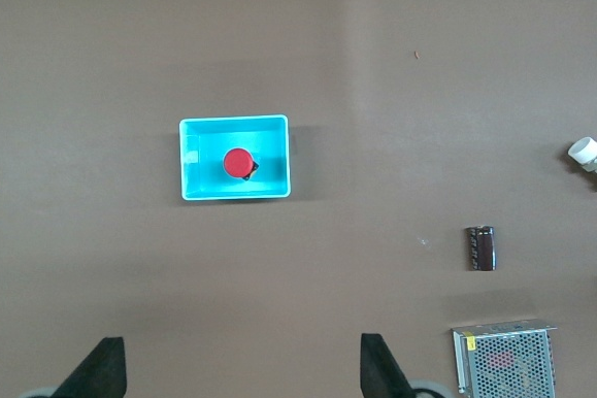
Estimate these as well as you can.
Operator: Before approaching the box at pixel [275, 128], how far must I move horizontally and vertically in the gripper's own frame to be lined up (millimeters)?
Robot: Right by 17 mm, then up by 120 mm.
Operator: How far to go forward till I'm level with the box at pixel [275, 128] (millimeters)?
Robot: 424 mm.
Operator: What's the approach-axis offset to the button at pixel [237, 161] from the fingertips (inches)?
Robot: 14.1 in.
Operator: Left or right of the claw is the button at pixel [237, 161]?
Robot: Left.
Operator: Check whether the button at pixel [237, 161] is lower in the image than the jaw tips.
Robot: Nope.
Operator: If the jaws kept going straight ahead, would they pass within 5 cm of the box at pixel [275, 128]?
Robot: Nope.
